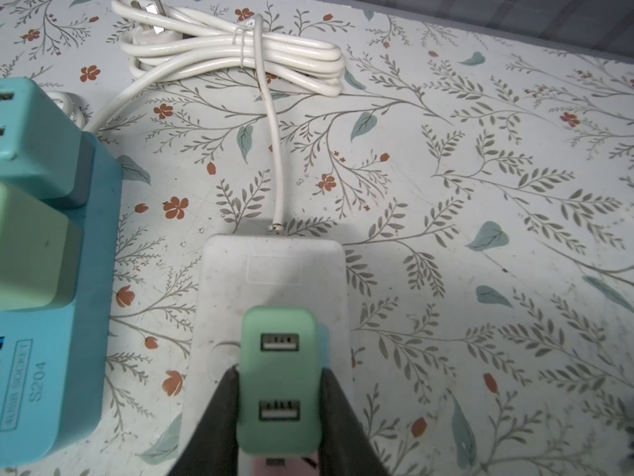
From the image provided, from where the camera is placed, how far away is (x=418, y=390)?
163 mm

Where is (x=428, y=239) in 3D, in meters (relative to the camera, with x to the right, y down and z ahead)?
(0.074, 0.001, 0.196)

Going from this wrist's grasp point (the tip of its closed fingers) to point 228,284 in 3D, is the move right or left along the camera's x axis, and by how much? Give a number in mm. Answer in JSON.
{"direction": "left", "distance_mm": 32}

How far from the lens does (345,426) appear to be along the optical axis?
7.2 centimetres

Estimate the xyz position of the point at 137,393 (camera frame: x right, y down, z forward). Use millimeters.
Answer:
(-98, 79, 134)

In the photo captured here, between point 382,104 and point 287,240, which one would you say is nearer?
point 287,240

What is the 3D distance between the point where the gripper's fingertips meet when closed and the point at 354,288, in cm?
9.1

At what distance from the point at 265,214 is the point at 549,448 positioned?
0.202 m

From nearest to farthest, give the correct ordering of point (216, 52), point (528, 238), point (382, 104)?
point (216, 52), point (528, 238), point (382, 104)

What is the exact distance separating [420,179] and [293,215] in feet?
0.331

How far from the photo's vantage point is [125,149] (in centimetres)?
17.7

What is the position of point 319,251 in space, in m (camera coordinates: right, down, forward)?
(0.000, 0.007, 0.146)

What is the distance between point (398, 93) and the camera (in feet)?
0.782

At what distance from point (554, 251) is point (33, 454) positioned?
0.310 metres

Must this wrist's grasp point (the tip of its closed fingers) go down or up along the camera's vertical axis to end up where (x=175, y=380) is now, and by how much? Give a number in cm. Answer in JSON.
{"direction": "down", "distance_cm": 2.6}

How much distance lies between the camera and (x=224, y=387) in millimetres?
79

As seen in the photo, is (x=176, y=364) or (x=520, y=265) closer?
(x=176, y=364)

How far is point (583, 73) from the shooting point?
281 mm

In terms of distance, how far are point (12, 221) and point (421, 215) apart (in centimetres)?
22.1

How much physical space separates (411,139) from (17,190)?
0.787ft

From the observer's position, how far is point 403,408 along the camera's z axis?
0.520 ft

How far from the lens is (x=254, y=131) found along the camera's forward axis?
202mm

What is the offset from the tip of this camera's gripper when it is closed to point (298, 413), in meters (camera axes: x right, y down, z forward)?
(0.009, 0.002, -0.012)

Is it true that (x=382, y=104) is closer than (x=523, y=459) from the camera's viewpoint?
No

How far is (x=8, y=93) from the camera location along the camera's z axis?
9.7 cm

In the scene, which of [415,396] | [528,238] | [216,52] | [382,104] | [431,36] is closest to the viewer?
[415,396]

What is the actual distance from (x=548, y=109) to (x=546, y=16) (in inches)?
5.03
